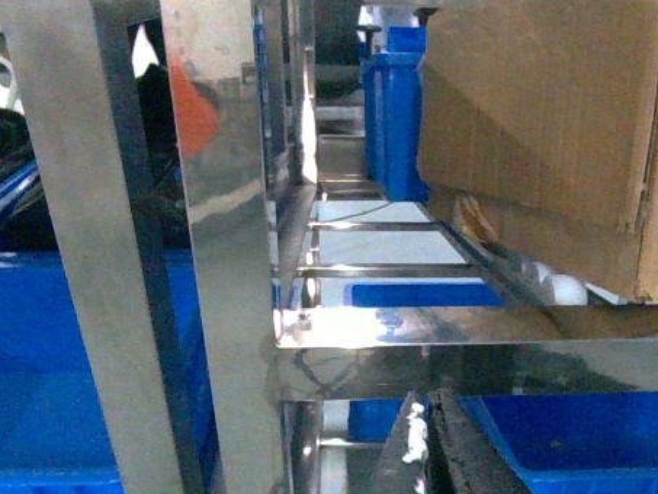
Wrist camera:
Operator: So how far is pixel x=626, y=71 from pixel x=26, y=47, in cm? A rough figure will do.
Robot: about 27 centimeters
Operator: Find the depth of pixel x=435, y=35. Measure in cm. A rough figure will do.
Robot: about 56 centimeters
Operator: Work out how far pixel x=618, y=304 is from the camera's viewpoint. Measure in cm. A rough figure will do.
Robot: about 36 centimeters
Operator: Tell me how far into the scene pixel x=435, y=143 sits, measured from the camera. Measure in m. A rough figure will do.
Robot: about 0.59 meters
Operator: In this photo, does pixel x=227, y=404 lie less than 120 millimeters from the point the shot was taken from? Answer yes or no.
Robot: no
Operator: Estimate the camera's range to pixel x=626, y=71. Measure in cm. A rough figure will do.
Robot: about 29 centimeters
